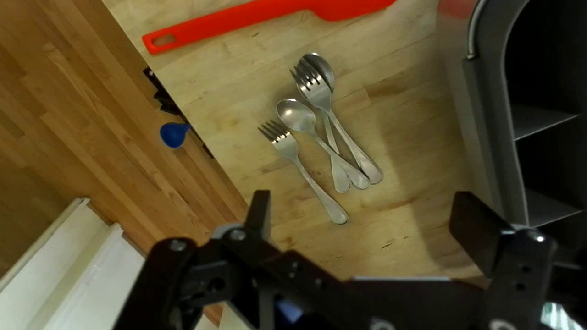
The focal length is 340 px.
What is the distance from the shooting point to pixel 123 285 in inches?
64.82

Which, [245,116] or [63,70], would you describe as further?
[63,70]

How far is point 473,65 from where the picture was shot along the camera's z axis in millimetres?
239

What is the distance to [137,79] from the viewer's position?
129.4 centimetres

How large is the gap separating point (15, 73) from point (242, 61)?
1.404 metres

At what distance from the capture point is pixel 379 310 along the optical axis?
0.244ft

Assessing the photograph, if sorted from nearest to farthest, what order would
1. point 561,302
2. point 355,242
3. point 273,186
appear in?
point 561,302 < point 273,186 < point 355,242

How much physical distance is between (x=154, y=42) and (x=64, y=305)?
138.3 centimetres

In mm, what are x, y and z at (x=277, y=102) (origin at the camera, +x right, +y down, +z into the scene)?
(-21, -73, 388)

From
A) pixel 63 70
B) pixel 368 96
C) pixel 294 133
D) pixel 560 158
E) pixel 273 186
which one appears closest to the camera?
pixel 560 158

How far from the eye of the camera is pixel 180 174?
1530 mm

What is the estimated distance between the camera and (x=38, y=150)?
4.839 feet

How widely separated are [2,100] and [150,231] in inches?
32.62

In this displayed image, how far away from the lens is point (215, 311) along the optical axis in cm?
212.5

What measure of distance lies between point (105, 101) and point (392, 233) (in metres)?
1.293

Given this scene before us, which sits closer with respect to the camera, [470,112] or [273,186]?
[470,112]

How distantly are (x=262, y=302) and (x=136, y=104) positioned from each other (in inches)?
56.33

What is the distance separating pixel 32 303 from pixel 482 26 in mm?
1635

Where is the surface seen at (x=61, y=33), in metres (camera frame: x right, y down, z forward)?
(-0.845, -0.479, 1.213)

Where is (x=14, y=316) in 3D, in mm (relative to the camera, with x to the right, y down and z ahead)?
(-996, 531, 1194)

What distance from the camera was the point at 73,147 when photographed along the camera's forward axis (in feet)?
4.797

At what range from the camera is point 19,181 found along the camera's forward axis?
1569 mm

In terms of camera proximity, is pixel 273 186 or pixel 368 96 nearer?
pixel 368 96
